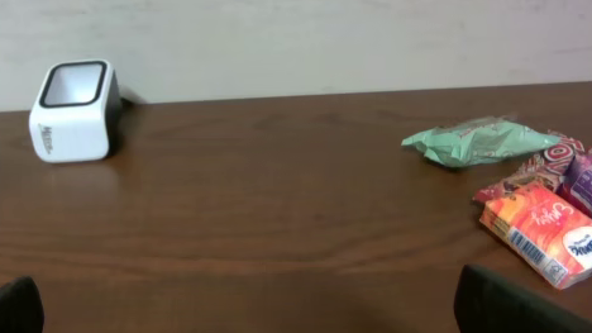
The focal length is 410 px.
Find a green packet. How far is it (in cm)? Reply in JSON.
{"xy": [487, 139], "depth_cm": 40.3}
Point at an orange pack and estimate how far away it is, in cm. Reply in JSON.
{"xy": [566, 245], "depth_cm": 28.9}
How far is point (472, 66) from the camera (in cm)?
58.5
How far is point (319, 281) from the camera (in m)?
0.311
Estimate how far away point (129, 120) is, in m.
0.576
